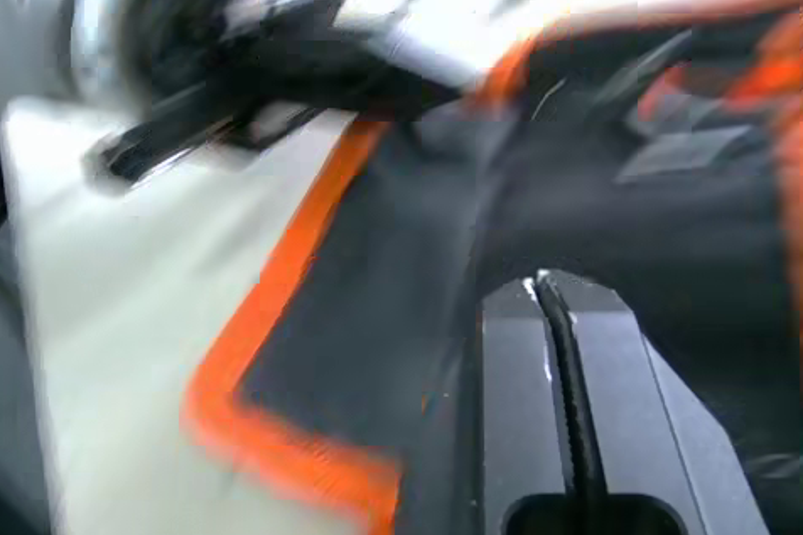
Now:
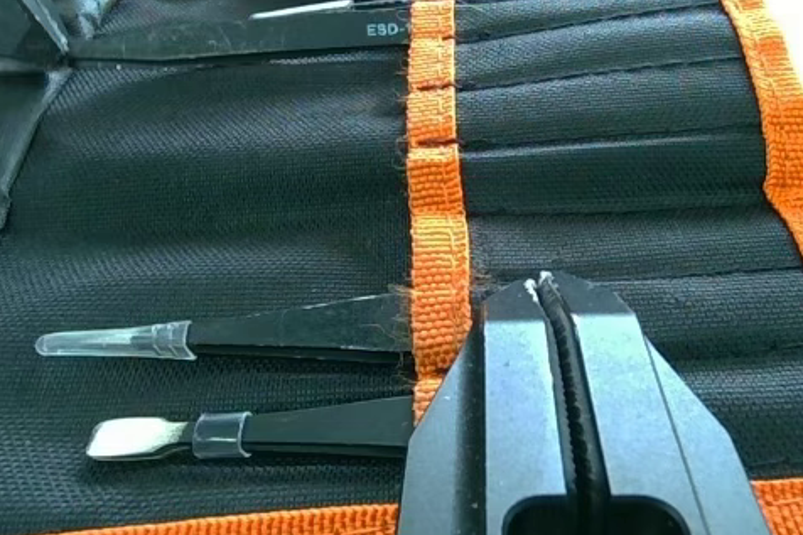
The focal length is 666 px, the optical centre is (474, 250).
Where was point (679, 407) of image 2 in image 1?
on the gripper
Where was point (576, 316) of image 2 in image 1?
on the gripper
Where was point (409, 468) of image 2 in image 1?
on the gripper
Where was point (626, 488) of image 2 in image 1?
on the gripper
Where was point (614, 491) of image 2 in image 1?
on the gripper
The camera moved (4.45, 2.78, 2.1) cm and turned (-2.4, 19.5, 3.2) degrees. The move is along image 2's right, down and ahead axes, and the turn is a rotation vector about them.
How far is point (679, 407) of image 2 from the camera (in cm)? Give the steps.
Same point in image 1: it moves with the camera, so can't triangulate
Depth ≈ 6.8 cm
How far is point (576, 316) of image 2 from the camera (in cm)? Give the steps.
Same point in image 1: it moves with the camera, so can't triangulate
Depth ≈ 8.2 cm
